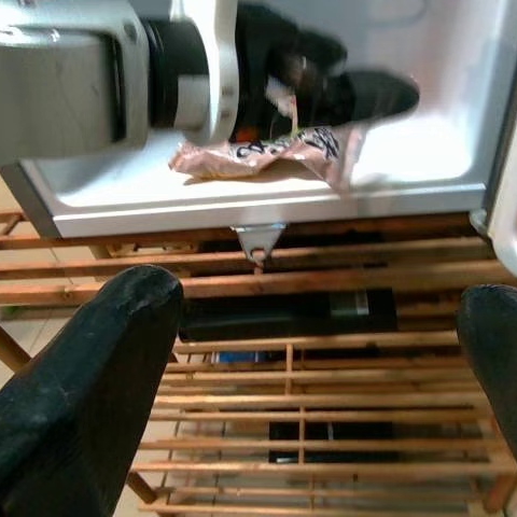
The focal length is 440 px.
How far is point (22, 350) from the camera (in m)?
0.465
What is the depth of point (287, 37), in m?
0.211
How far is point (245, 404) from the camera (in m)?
0.487
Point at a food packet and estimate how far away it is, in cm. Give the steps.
Location: (327, 151)
Edge pixels: (170, 167), (356, 156)
Span in the image = √((356 - 170)² + (167 - 156)²) = 186 px
Actual span ≈ 15.9 cm
Distance from the camera = focal length · actual span / span in the image = 440 · 15.9 / 186 = 37.6 cm
